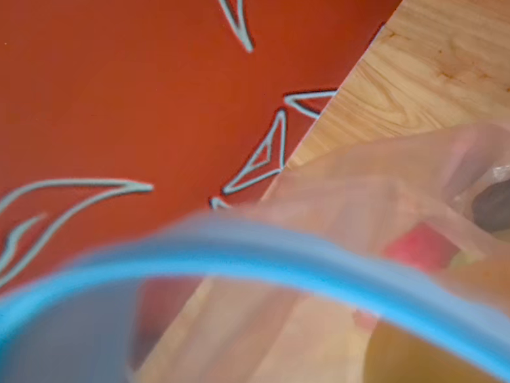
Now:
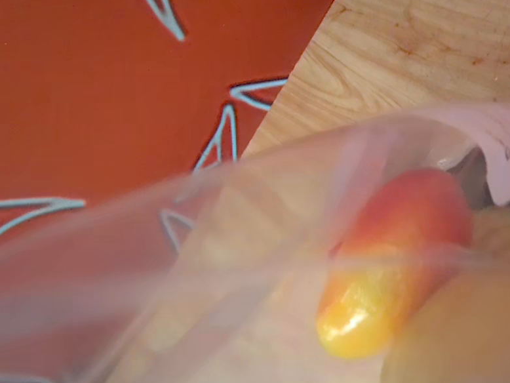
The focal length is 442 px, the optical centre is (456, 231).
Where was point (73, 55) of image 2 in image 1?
[160, 59]
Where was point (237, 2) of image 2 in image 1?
[300, 22]
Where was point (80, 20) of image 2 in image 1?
[171, 29]
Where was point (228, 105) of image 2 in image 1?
[281, 111]
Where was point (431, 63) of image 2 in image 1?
[469, 87]
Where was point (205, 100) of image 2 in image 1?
[262, 104]
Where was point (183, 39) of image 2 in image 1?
[251, 50]
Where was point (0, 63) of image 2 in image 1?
[103, 62]
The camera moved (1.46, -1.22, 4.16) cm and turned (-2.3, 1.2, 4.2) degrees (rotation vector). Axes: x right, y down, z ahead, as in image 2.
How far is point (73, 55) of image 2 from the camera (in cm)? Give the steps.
In image 1: (160, 59)
Lens distortion: small, but non-square pixels can throw off triangulation
Depth ≈ 34.4 cm
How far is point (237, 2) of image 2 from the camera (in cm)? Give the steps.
In image 1: (300, 22)
Lens distortion: small, but non-square pixels can throw off triangulation
Depth ≈ 41.6 cm
